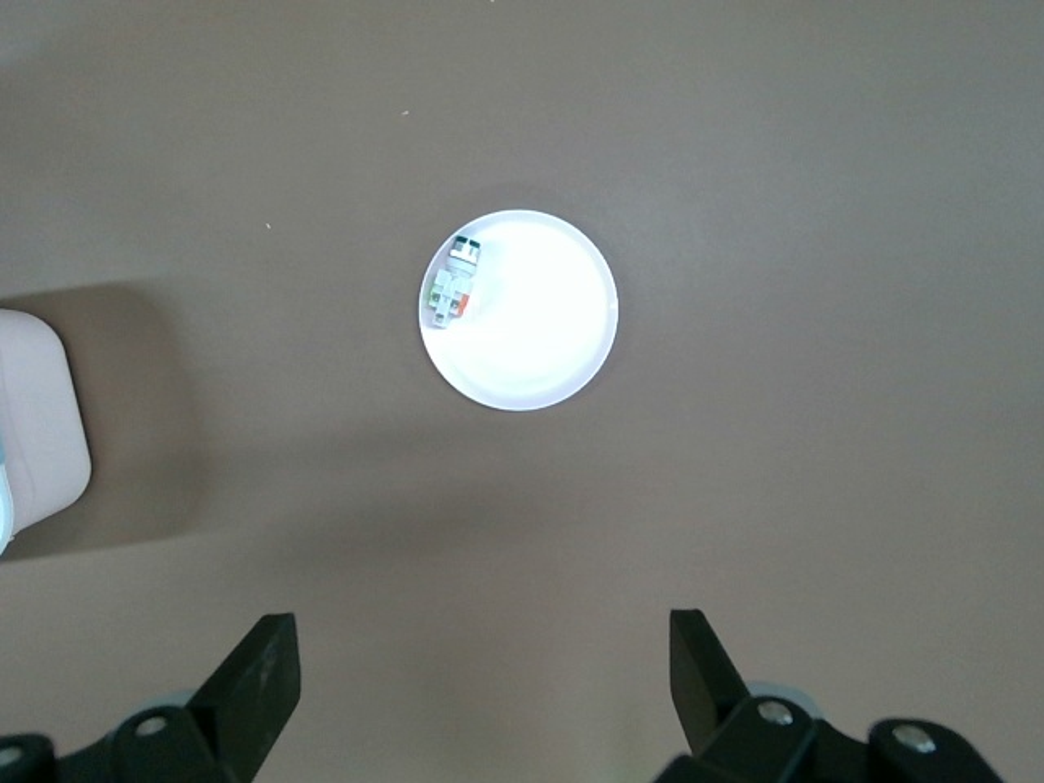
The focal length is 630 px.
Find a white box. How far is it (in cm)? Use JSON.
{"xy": [44, 457], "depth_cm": 54.6}
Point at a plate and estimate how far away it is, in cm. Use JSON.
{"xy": [530, 338], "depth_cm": 60.2}
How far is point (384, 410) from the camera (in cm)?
61.5
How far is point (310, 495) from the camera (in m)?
0.625
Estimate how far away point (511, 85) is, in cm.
57.7
